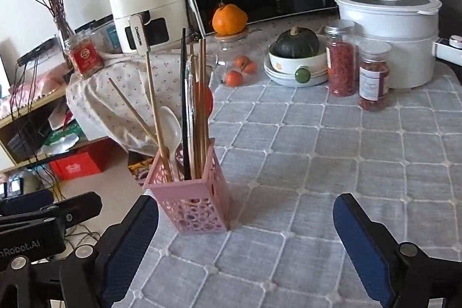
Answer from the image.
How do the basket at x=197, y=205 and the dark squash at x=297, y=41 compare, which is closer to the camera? The closer one is the basket.
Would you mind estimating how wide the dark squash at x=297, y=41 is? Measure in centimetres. 9.7 cm or so.
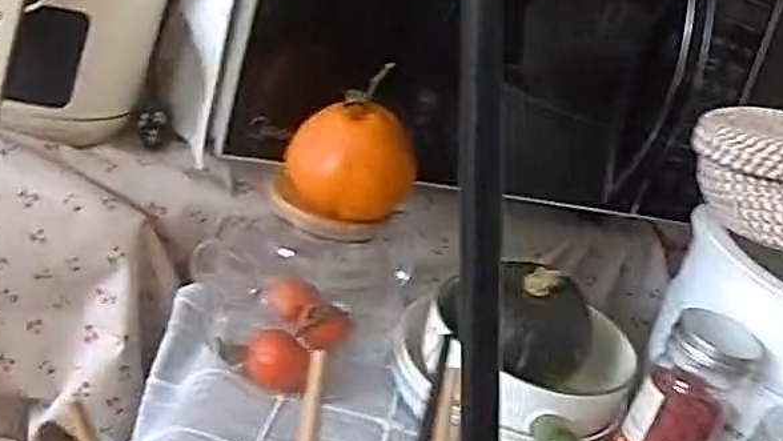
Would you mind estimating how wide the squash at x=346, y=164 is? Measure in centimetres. 7.9 cm or so.
